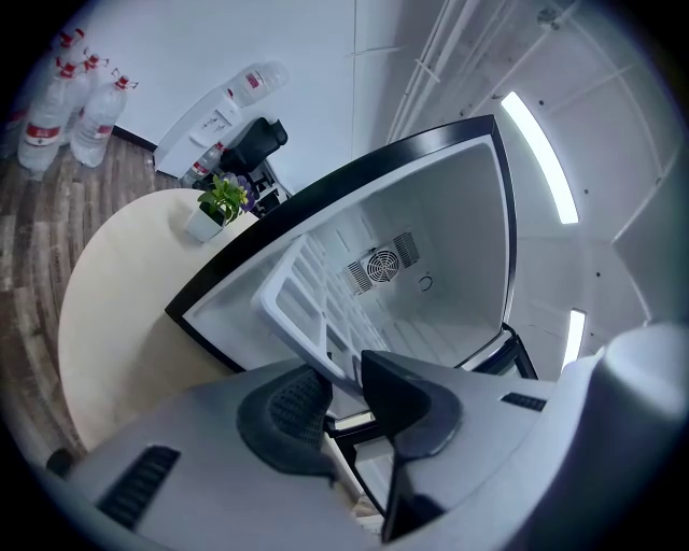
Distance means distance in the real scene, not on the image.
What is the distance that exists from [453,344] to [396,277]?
21.1cm

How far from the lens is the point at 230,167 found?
4.468ft

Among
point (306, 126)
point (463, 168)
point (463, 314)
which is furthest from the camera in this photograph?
point (306, 126)

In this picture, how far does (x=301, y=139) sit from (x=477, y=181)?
2.554 metres

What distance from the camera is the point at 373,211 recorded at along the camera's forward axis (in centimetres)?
32.8

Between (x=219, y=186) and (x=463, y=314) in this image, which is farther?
(x=463, y=314)

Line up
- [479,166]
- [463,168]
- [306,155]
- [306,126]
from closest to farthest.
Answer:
[479,166] < [463,168] < [306,126] < [306,155]

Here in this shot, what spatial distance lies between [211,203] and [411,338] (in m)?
0.539

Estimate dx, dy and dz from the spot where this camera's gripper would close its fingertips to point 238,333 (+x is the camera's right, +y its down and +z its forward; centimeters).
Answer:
(-14.9, 2.5, 7.7)

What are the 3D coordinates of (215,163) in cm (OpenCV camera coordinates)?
(-135.3, -117.5, 123.5)

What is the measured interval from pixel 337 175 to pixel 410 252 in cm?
31.8

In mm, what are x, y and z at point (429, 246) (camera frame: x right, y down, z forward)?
(214, -70, 383)

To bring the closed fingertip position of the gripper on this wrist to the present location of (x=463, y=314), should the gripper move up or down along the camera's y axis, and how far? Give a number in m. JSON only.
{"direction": "down", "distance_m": 0.047}

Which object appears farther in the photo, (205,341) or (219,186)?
(219,186)

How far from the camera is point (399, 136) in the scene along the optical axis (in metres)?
2.159

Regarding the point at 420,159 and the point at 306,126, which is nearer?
the point at 420,159

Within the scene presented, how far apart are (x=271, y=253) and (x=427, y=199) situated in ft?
1.029

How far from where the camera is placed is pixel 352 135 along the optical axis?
7.342 feet

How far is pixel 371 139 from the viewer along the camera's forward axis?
2579 millimetres

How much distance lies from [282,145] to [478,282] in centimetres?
254.2

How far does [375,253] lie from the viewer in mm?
368

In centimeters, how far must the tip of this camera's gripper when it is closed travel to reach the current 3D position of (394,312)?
37.5

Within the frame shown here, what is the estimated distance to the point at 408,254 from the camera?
384 millimetres

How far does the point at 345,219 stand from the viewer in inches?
12.79

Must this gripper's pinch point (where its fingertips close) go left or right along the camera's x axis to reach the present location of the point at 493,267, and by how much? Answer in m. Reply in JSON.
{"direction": "right", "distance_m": 0.237}

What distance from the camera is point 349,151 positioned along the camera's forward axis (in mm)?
2633

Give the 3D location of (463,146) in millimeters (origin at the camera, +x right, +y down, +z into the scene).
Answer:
(115, -124, 112)
